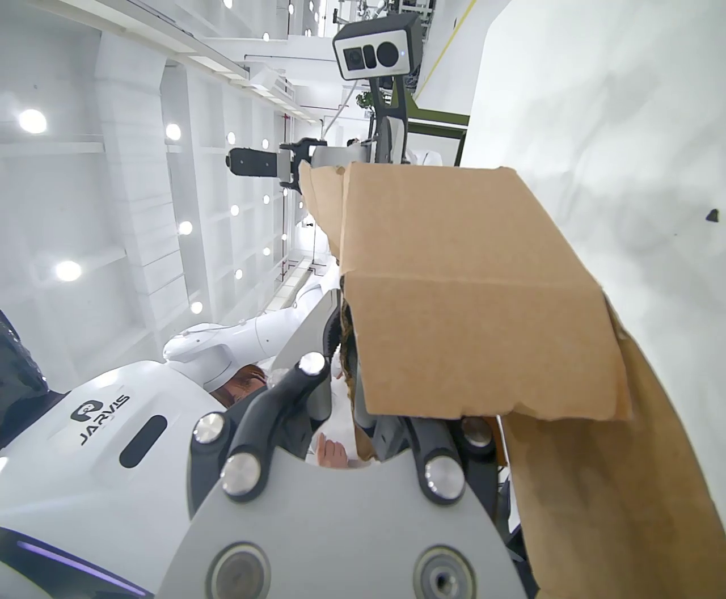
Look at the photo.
Operator: Need to know if the spot at pixel (366, 30) is further from the camera than the carton at (466, 282).
Robot: yes
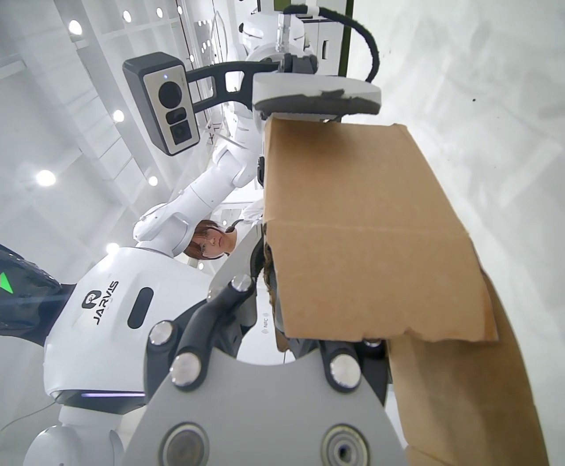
Operator: Need to know if the spot at pixel (269, 55) is further from the camera than the spot at pixel (53, 118).
Robot: no
